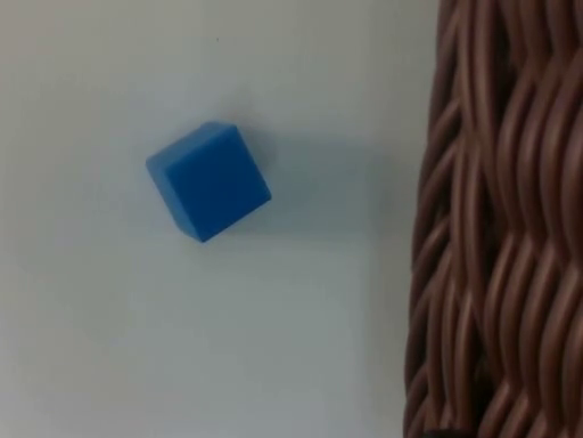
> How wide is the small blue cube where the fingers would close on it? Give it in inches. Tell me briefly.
Around 1.4 inches across.
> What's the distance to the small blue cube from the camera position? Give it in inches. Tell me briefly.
I'd say 9.3 inches.
